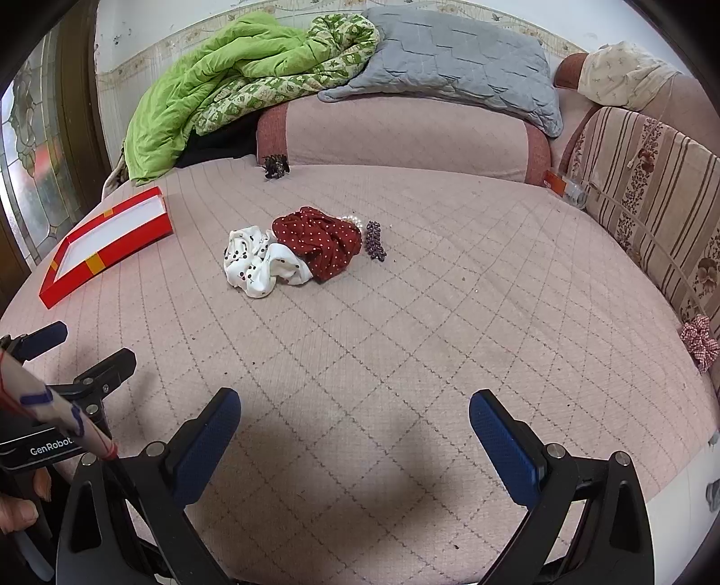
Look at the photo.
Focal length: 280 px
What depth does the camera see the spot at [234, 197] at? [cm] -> The camera is 43.8 cm from the spot at [234, 197].
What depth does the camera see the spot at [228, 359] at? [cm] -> The camera is 19.5 cm from the spot at [228, 359].
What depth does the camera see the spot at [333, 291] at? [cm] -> The camera is 25.7 cm from the spot at [333, 291].
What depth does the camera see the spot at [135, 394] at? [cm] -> The camera is 16.2 cm from the spot at [135, 394].
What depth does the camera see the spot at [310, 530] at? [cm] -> The camera is 11.6 cm from the spot at [310, 530].
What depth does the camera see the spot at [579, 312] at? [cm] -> The camera is 23.7 cm from the spot at [579, 312].
